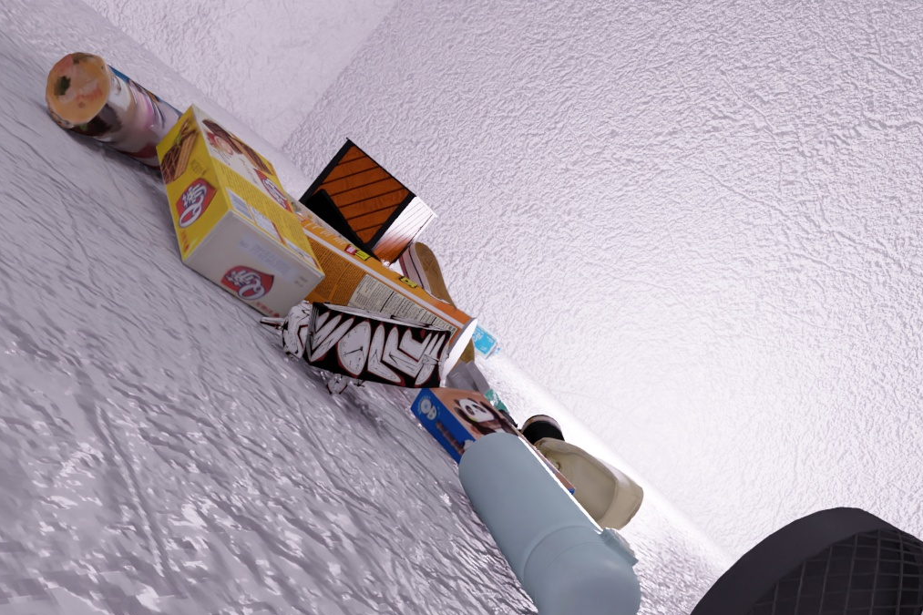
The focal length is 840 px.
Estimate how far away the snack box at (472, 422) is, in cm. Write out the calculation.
Edge pixels: (412, 403), (575, 490)
Real size parallel to the image plane ≈ 17.4 cm
Apparent size = √((575 − 412)² + (490 − 403)²) = 185 px
Distance = focal length × real size ÷ apparent size = 840 × 17.4 ÷ 185 = 79.0 cm
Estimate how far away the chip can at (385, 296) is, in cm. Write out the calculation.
Edge pixels: (295, 209), (475, 330)
Real size parallel to the image plane ≈ 21.6 cm
Apparent size = √((475 − 295)² + (330 − 209)²) = 217 px
Distance = focal length × real size ÷ apparent size = 840 × 21.6 ÷ 217 = 83.6 cm
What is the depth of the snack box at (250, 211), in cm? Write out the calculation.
Edge pixels: (180, 116), (281, 316)
Real size parallel to the image plane ≈ 20.6 cm
Apparent size = √((281 − 180)² + (316 − 116)²) = 224 px
Distance = focal length × real size ÷ apparent size = 840 × 20.6 ÷ 224 = 77.2 cm
